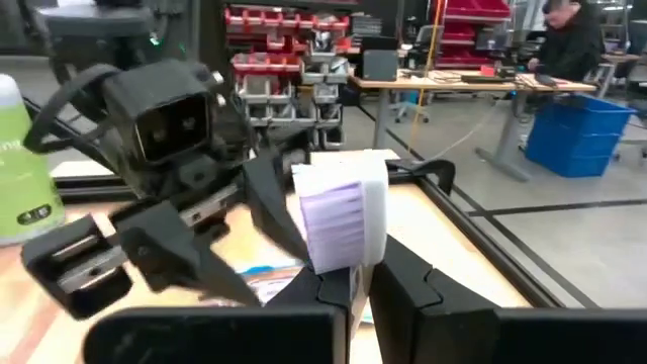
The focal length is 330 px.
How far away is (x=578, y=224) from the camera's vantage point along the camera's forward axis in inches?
81.05

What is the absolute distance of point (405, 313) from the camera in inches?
2.48

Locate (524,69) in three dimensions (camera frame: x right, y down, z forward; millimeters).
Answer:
(1666, -952, 2696)

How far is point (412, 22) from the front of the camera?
380.7 cm

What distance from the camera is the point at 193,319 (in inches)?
1.35

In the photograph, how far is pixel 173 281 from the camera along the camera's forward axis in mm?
185

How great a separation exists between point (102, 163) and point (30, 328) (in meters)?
0.266

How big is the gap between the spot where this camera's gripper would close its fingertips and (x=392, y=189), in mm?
535

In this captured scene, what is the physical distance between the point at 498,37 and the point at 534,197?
2.604m

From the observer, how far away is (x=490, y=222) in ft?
6.695

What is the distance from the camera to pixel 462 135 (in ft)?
11.417

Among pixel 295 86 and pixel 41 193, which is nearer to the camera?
pixel 41 193

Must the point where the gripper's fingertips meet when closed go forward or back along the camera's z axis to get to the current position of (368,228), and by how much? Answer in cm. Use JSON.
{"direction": "back", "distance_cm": 3.3}

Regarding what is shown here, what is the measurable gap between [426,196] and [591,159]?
9.381 feet

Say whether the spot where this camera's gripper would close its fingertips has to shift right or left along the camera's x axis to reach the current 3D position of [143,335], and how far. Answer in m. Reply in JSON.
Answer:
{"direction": "left", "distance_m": 0.030}

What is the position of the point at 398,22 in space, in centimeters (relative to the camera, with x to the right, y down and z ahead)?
(84.1, -182.7, 368.9)

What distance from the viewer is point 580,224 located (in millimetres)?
2060

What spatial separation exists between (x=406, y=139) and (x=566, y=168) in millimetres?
1386

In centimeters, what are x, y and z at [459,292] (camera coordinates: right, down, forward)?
(2.6, 2.1, 6.2)

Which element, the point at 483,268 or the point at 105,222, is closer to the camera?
the point at 483,268

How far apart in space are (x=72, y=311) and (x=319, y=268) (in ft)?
0.580

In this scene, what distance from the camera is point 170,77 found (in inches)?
7.07

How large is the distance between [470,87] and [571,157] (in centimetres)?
118.0

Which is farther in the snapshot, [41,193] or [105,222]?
[105,222]

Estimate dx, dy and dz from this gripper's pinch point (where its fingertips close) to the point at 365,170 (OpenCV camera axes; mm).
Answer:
(-1, -21, -35)

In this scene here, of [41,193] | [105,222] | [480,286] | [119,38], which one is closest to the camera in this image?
[119,38]

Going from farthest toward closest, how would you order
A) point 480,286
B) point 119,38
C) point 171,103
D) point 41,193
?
point 41,193
point 480,286
point 119,38
point 171,103
